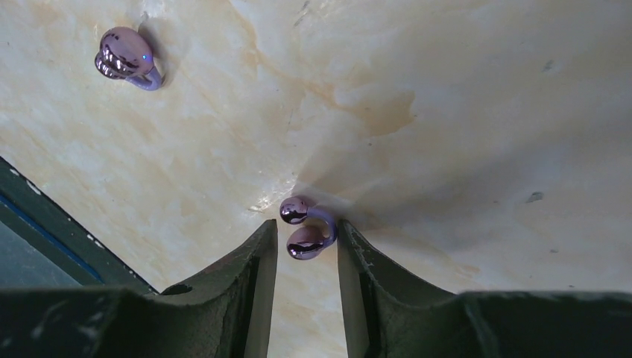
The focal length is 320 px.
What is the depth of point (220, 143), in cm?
15.1
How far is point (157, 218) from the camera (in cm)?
21.6
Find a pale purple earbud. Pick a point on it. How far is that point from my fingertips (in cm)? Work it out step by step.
Where the fingertips would meet: at (307, 225), depth ≈ 14.9 cm
Pale purple earbud: at (124, 59), depth ≈ 12.5 cm
Forward = object depth - fingertip depth = 12.5 - 14.9 = -2.4 cm
Right of the fingertips ≈ -7.1 cm
Down from the fingertips ≈ -6.8 cm
Total distance = sqrt(forward^2 + right^2 + down^2) = sqrt((-2.4)^2 + (-7.1)^2 + (-6.8)^2) = 10.1 cm
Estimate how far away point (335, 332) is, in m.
0.212
